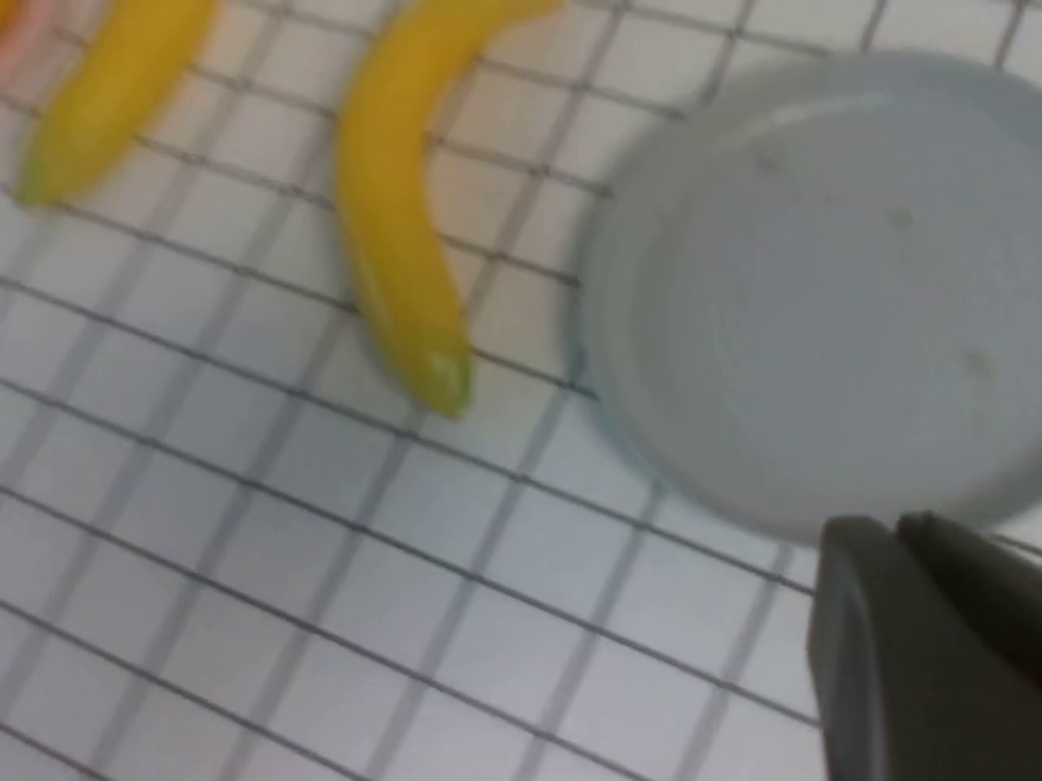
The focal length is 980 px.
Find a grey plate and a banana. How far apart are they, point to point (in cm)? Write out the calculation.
Grey plate: pixel (811, 300), depth ≈ 36.1 cm
Banana: pixel (124, 80), depth ≈ 40.7 cm
Gap in the image plane ≈ 28.4 cm
Depth gap = 40.7 − 36.1 = 4.6 cm
Straight-line distance = √(gap in the image plane² + depth gap²) = √(28.4² + 4.6²) = 28.8 cm
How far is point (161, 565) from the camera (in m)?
0.38
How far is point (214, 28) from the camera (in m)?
0.45
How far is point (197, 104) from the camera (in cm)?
43.7
